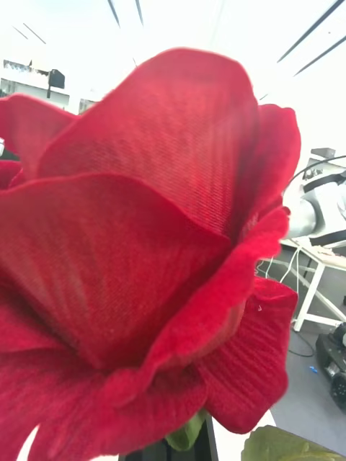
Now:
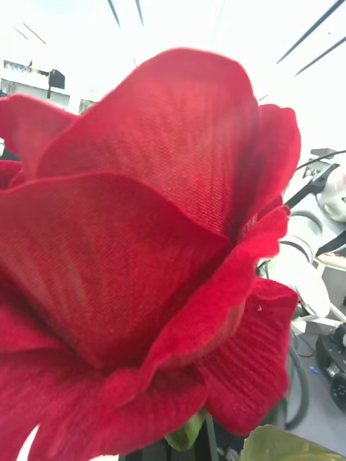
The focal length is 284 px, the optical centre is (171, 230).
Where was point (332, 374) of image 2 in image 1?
[332, 373]
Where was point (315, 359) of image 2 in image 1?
[315, 359]
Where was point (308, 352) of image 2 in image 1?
[308, 352]
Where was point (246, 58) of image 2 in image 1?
[246, 58]
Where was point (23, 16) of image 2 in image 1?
[23, 15]
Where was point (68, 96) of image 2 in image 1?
[68, 96]
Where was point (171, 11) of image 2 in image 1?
[171, 11]
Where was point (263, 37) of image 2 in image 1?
[263, 37]
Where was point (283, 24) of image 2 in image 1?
[283, 23]
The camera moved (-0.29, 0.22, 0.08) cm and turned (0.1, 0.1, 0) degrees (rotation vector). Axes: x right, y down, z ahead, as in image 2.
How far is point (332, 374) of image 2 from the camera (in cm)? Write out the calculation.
Same point in image 1: (332, 373)
Lens distortion: small
With the camera's turn undone = (332, 373) rotated by (-0.1, -0.1, 0) degrees = (331, 373)
Disparity in x = 331 - 332 = -1 px, too small to triangulate
Depth ≈ 193.6 cm
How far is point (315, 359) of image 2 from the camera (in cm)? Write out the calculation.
Same point in image 1: (315, 359)
Lens distortion: small
With the camera's turn undone = (315, 359) rotated by (-0.1, -0.1, 0) degrees = (314, 359)
Disparity in x = 314 - 315 = -1 px, too small to triangulate
Depth ≈ 220.6 cm
